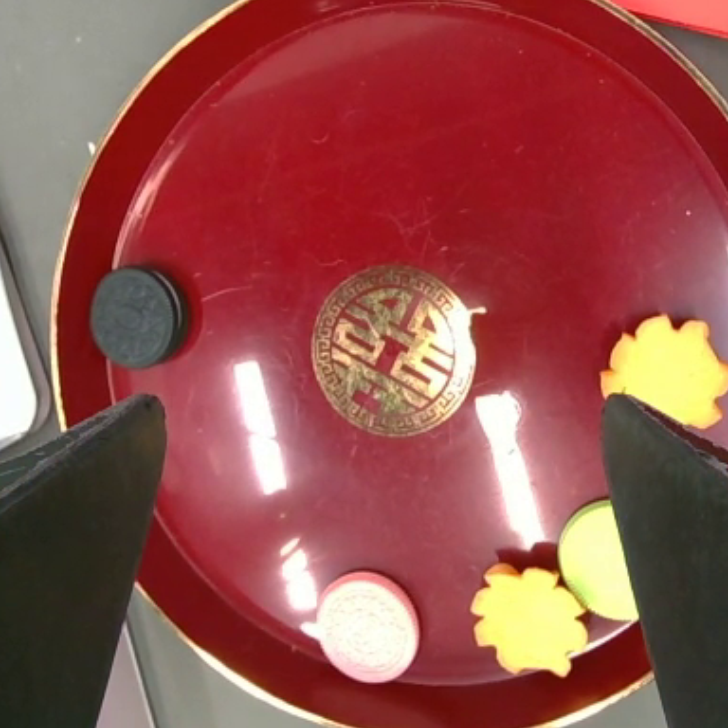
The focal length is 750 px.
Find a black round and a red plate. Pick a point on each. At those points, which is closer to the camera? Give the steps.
Black round: pixel (137, 317), depth ~ 32.3 cm
Red plate: pixel (457, 122), depth ~ 29.2 cm
Depths: 29.2 < 32.3
Closer: red plate
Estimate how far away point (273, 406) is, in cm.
32.1
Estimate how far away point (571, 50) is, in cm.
27.8
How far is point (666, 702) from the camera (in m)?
0.115
